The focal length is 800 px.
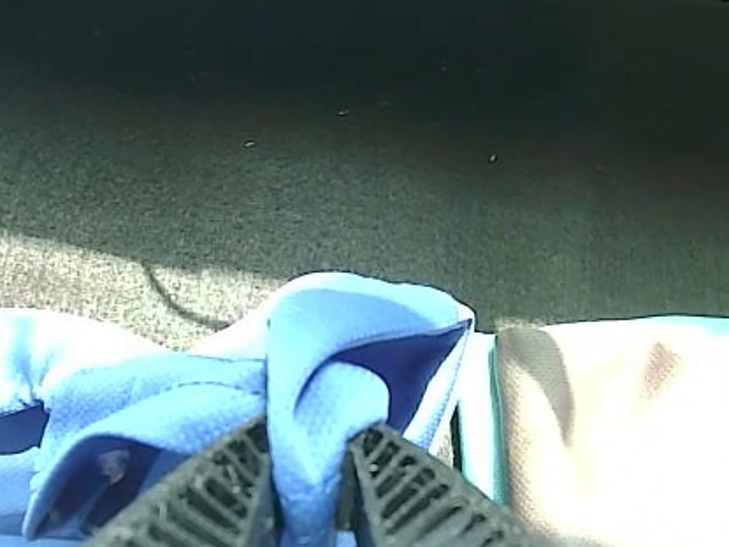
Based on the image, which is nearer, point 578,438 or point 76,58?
point 578,438

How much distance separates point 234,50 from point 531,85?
11.7 cm

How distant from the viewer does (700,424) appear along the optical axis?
0.24 metres

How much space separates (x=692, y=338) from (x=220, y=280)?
15.4 cm

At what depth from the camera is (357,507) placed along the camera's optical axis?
4.45 inches

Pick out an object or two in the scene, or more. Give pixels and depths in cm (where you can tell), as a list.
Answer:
- blue shirt (345, 324)
- grey shirt (643, 456): 23.0 cm

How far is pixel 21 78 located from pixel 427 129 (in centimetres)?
15.2

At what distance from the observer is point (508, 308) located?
283 millimetres

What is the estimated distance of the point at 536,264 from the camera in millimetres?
290

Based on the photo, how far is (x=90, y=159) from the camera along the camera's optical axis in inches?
11.24

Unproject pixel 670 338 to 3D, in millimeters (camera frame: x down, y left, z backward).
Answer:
(20, -95, -249)

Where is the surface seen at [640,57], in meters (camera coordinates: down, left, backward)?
(-0.088, -0.112, -0.328)

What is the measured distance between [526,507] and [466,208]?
0.384 feet

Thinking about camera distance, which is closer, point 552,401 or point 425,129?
point 552,401

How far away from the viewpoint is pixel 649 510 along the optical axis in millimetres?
220

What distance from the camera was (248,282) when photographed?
27.5 centimetres

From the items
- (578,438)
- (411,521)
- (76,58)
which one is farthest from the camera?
(76,58)

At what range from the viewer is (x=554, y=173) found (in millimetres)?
305
